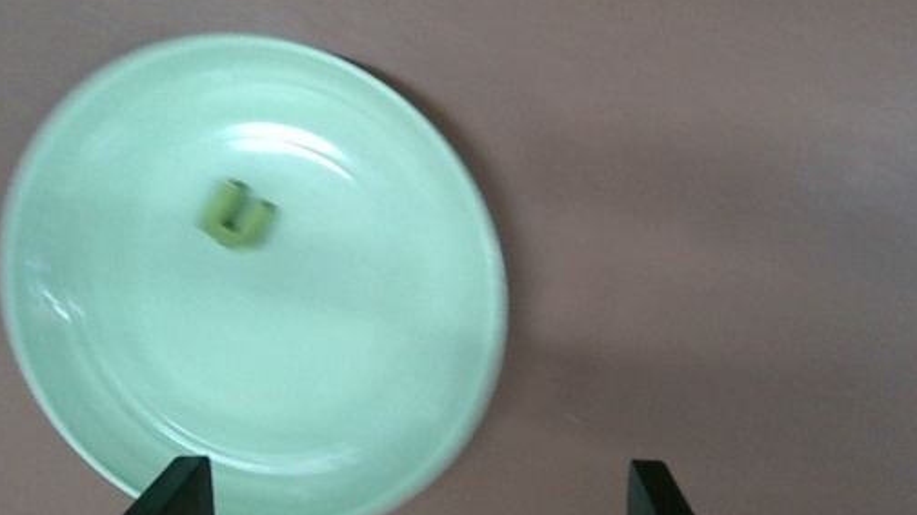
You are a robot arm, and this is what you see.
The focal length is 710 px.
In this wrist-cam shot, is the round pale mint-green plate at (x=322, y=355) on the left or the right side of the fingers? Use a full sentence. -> Compared with the jaws, the round pale mint-green plate at (x=322, y=355) is off to the left.
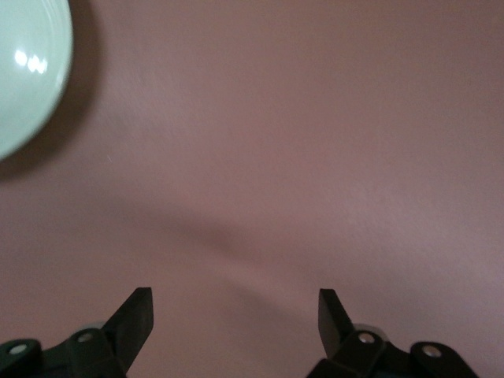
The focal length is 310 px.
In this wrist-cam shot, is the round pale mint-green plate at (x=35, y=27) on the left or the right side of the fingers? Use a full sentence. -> Compared with the jaws, the round pale mint-green plate at (x=35, y=27) is off to the left.
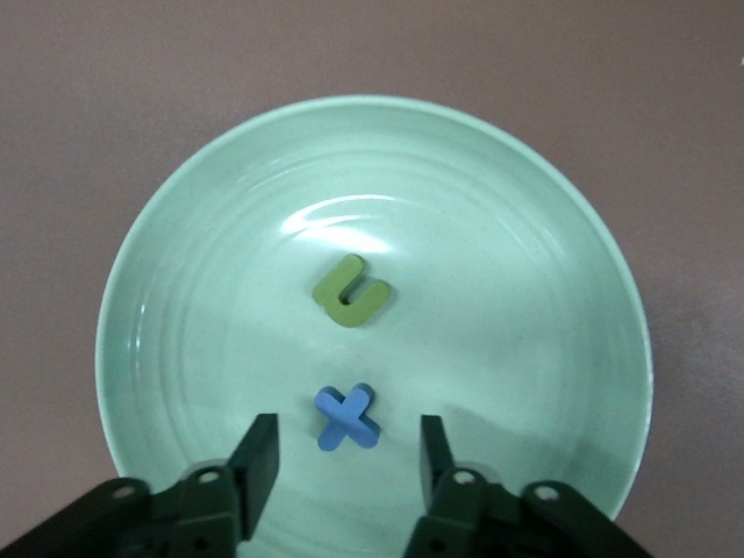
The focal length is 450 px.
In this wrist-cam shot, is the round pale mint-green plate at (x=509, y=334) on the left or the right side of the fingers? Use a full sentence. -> Compared with the jaws, the round pale mint-green plate at (x=509, y=334) is off to the right.
